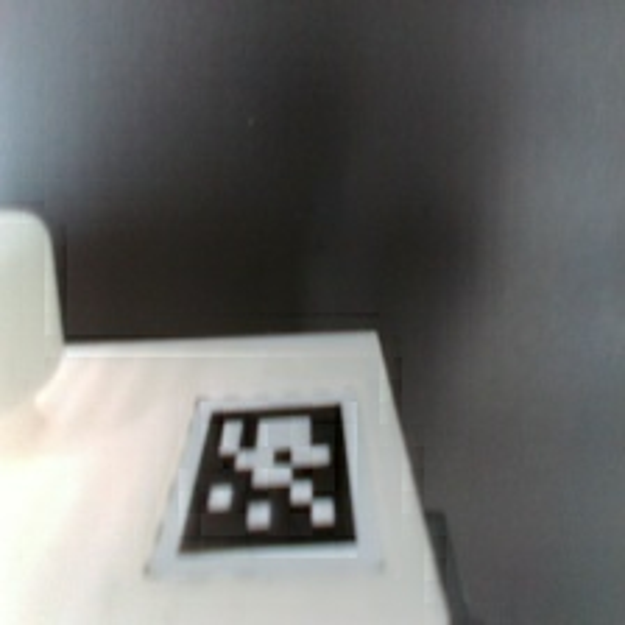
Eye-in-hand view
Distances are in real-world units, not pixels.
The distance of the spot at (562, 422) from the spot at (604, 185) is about 3.7 centimetres.
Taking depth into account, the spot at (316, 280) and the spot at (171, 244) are 3.6 centimetres apart.
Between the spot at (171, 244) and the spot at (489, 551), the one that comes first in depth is the spot at (171, 244).
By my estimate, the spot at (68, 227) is 10.5 centimetres from the camera.
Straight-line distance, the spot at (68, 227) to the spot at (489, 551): 12.2 centimetres.
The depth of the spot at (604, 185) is 11.0 centimetres.
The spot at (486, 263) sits 11.2 centimetres from the camera.
